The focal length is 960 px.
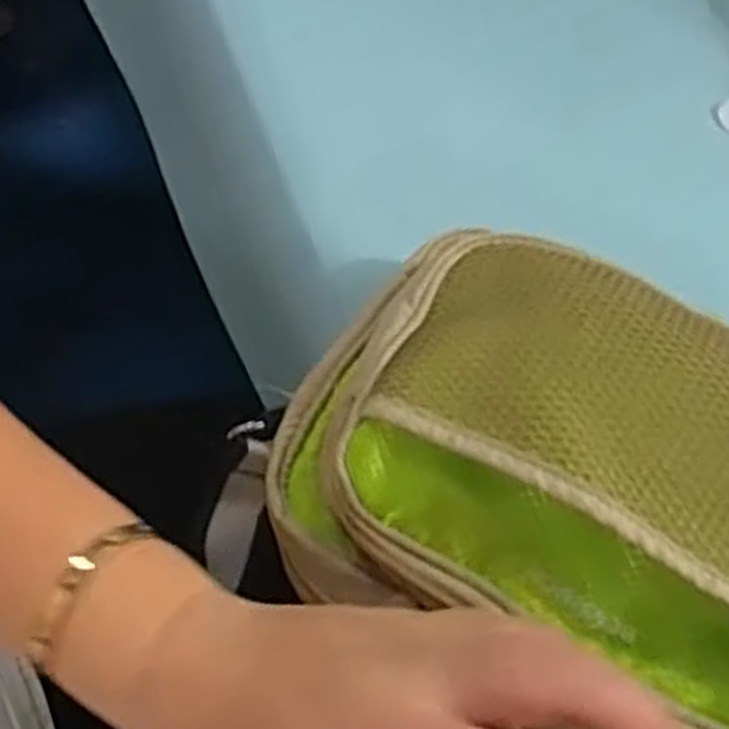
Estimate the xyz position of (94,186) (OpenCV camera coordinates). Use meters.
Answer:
(-0.384, -0.251, 1.293)

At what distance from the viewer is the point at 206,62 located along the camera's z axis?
55.0 cm

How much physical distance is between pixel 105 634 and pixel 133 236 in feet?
3.584

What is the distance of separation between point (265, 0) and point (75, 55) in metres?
0.809

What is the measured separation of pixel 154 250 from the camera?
1.319 meters

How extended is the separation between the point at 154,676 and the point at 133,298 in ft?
3.580

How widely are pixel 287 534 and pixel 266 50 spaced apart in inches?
12.21

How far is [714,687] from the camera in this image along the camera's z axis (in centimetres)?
33.2

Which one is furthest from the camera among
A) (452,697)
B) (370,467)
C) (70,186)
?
(70,186)

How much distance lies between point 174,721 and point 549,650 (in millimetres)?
107

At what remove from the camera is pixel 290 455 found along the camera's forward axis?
14.30 inches

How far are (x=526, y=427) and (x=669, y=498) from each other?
4.8 cm

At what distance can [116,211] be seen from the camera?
4.281ft

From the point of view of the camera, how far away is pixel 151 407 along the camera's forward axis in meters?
1.325

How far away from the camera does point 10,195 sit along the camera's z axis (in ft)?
4.115

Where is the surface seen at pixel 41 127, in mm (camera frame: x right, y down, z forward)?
(-447, -327, 1249)

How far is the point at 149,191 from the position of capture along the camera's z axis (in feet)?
4.307

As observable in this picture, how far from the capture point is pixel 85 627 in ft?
0.926

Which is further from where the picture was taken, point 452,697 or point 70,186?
point 70,186

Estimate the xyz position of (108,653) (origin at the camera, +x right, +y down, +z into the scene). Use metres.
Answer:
(-0.079, 0.087, 0.283)

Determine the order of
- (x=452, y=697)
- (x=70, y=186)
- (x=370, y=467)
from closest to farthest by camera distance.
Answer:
(x=452, y=697)
(x=370, y=467)
(x=70, y=186)
